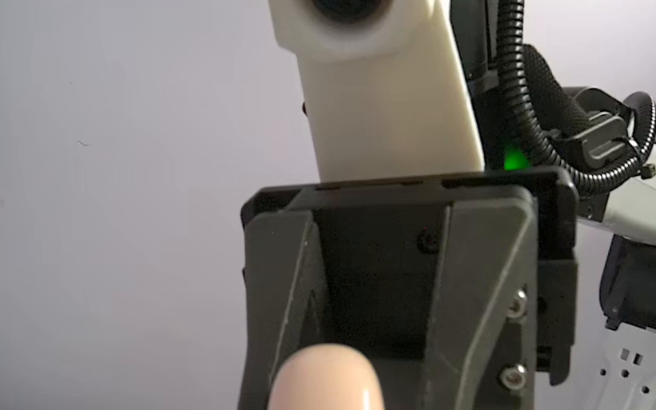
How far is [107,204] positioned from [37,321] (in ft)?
0.619

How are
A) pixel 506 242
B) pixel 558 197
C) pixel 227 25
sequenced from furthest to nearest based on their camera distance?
pixel 227 25 > pixel 558 197 > pixel 506 242

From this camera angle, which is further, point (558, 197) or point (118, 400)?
point (118, 400)

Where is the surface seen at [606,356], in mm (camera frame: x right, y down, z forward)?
(234, 121, 442)

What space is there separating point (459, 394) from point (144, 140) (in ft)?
2.291

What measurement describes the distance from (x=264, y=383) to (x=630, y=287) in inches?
15.78

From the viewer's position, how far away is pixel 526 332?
0.483ft

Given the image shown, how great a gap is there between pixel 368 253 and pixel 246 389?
56 mm

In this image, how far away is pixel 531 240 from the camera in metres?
0.139

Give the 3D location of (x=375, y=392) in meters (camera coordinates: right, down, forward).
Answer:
(0.008, 0.030, 0.088)

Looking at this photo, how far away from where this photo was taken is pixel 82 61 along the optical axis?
73.8cm

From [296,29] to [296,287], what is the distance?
6.0cm

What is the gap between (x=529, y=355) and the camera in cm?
15.0

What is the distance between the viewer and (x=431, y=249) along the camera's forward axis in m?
0.156

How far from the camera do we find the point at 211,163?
74.1 cm

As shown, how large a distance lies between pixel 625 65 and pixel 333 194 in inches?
27.62

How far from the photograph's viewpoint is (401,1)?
0.131 meters

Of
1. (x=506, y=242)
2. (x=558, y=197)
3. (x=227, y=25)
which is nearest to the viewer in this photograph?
(x=506, y=242)

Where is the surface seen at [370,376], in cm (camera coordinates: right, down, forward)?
(0.7, 2.8, 8.9)

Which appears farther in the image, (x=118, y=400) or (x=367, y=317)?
(x=118, y=400)

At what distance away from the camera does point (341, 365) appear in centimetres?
8.9

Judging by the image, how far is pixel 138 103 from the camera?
739 mm

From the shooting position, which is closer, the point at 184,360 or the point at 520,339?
the point at 520,339
